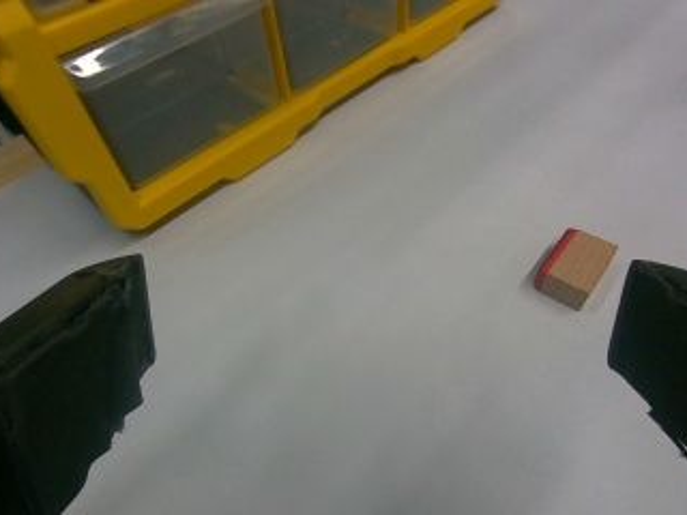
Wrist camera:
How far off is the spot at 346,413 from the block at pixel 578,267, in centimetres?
12.8 centimeters
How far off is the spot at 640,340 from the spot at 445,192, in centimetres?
21.0 centimeters
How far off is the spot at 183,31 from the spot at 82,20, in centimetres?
4.6 centimeters
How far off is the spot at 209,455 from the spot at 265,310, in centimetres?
7.4 centimeters
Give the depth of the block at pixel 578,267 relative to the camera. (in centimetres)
22.1 centimeters
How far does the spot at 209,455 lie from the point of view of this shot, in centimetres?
19.5 centimeters
